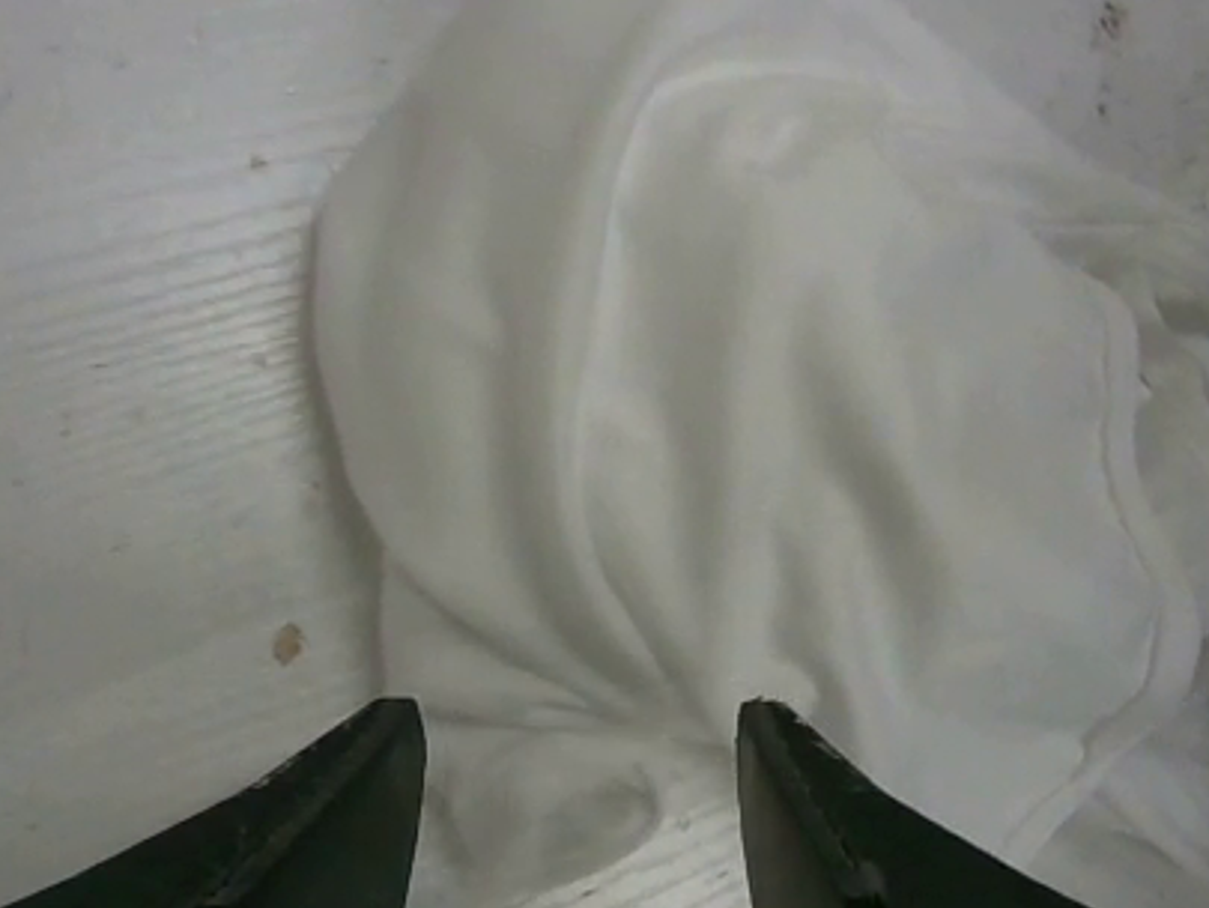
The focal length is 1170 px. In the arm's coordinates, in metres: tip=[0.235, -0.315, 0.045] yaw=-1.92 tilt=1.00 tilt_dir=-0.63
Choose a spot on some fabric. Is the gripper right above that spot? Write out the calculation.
Fabric: pixel (756, 371)
Where the gripper would land: (512, 721)
Gap right in the picture ≈ 0.022 m
Gap up in the picture ≈ 0.046 m
Picture right, in the arm's axes = (cos(yaw), sin(yaw)) = (cos(-1.92), sin(-1.92)) = (-0.342, -0.940)
Picture up, in the arm's axes = (-sin(yaw), cos(yaw)) = (0.940, -0.342)
Move = gap right × picture right + gap up × picture up = 0.022 × (-0.342, -0.940) + 0.046 × (0.940, -0.342) = (0.036, -0.036) m
Goal = tip + move = (0.235, -0.315) + (0.036, -0.036) = (0.271, -0.351) m
Length of the move = √(0.036² + (-0.036)²) = 0.051 m
Lined up (within 0.02 m)? 0.051 ≥ 0.02, so no
